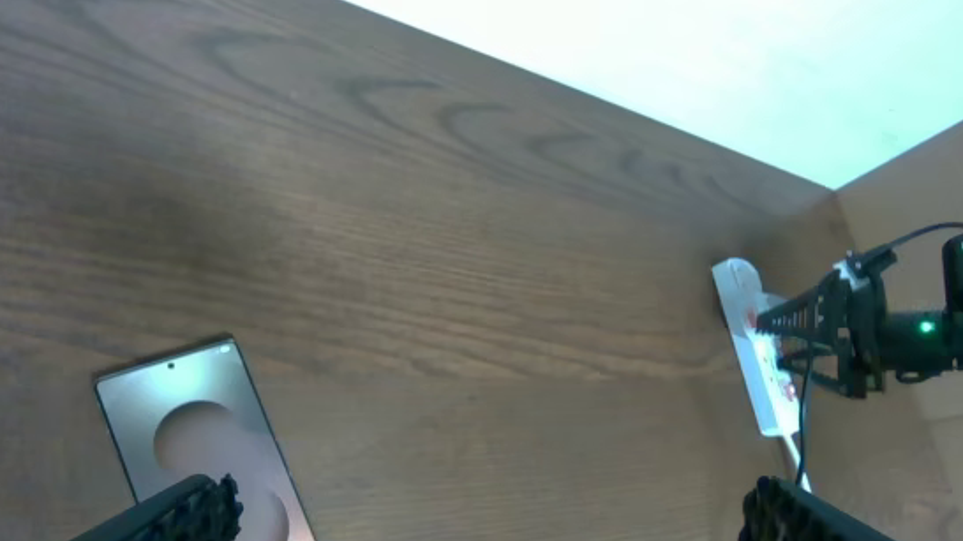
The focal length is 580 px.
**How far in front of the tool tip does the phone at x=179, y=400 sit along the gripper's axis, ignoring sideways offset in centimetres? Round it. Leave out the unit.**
19

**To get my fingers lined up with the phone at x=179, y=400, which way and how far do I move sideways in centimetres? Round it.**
left: 17

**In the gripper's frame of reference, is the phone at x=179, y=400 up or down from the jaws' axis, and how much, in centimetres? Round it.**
down: 12

